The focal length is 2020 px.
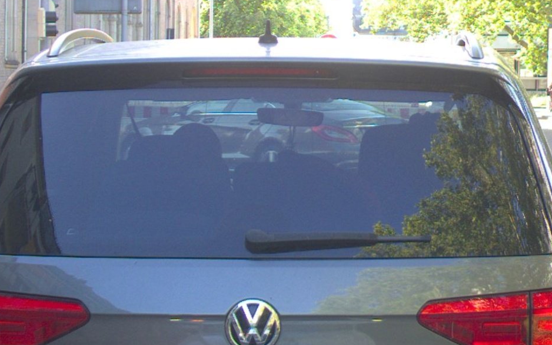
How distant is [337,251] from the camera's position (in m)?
4.54

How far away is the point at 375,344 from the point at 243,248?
1.23 feet

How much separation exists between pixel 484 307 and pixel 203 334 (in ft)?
2.00

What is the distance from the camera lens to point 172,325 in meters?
4.42

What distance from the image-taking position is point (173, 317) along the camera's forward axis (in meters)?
4.44

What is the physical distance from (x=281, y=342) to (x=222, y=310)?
0.15m

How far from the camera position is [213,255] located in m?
4.47

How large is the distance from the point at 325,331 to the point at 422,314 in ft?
0.70

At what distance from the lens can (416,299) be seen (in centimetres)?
441

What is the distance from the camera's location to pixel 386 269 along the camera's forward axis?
442 cm

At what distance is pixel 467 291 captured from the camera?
4.39 meters

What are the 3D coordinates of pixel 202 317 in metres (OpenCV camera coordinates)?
(-0.16, 0.31, 4.40)

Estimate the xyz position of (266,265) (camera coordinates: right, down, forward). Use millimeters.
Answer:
(-19, 203, 4434)

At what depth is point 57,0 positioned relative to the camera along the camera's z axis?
49.6 meters

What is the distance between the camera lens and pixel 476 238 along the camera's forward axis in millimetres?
4471

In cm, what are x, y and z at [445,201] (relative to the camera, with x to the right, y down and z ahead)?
(38, 6, 450)

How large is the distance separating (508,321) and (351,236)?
0.41m
